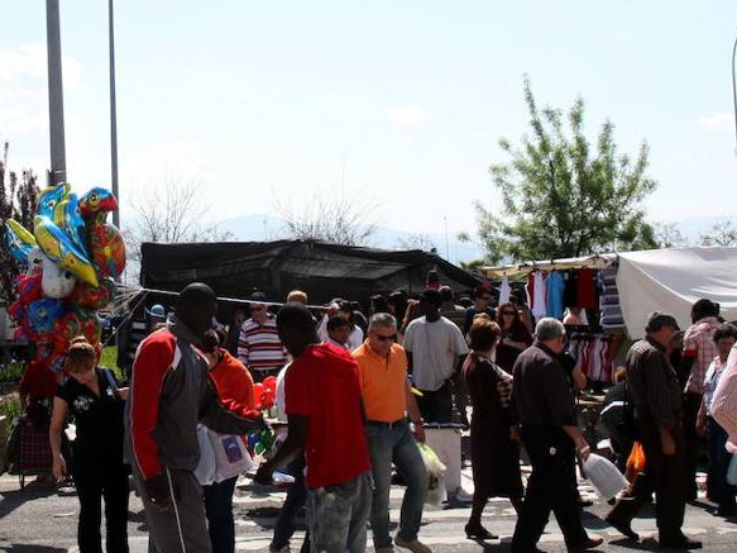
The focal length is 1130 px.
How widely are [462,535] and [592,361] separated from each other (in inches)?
313

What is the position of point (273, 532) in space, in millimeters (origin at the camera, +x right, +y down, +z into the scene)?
(-743, 1997, 8816)

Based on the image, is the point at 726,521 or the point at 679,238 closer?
the point at 726,521

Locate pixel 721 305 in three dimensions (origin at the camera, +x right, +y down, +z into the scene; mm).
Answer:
(4487, 375, 14964)

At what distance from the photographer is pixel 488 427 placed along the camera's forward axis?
9.08 m

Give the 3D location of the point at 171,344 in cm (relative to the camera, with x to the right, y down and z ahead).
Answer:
(-96, 33, 545)

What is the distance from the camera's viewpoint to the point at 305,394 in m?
5.66

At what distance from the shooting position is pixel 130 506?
1049cm

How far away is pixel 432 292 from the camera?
36.2 feet

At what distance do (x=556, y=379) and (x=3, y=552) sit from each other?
4395mm

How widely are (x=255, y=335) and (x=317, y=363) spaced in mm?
8377

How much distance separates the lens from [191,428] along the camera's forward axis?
550 cm

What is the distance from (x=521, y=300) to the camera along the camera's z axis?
19554 millimetres

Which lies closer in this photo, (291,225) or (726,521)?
(726,521)

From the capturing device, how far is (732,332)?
382 inches

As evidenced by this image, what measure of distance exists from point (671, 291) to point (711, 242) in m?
25.9

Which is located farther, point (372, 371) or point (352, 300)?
point (352, 300)

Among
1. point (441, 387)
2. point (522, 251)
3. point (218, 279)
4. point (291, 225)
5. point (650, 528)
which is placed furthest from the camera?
point (291, 225)

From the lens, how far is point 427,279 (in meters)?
18.1

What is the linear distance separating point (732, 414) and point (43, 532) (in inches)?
245

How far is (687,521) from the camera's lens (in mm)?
9786

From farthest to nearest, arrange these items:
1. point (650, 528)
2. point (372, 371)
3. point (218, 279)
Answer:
point (218, 279) → point (650, 528) → point (372, 371)

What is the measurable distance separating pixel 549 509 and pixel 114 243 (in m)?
5.94
